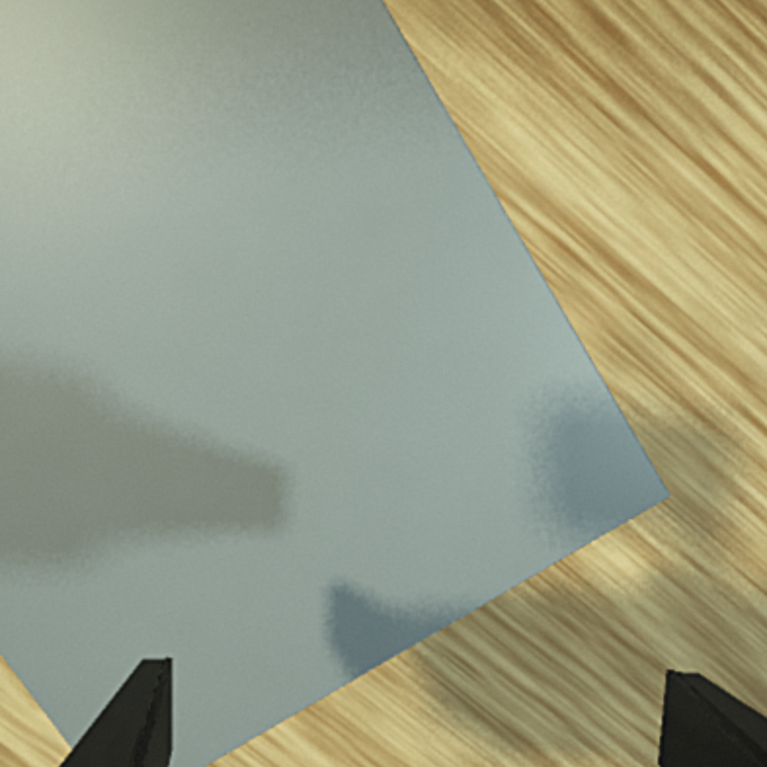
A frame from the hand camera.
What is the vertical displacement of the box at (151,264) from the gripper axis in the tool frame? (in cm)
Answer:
7.3cm up in the wrist view.
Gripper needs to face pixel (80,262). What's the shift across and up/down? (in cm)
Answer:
That's 7.6cm left and 7.3cm up.
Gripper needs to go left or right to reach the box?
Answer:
Looks like left.
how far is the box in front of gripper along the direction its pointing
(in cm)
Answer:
8.3cm from the fingertips.
